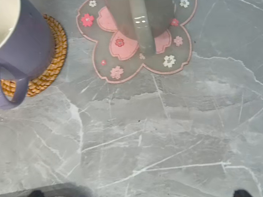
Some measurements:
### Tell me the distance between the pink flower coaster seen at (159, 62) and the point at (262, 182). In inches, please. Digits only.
6.0

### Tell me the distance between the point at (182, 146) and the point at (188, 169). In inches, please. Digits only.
0.9

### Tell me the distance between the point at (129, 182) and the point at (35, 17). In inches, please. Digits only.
7.4

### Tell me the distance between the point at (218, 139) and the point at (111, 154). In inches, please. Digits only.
4.5

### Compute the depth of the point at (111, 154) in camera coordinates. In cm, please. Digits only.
27.9

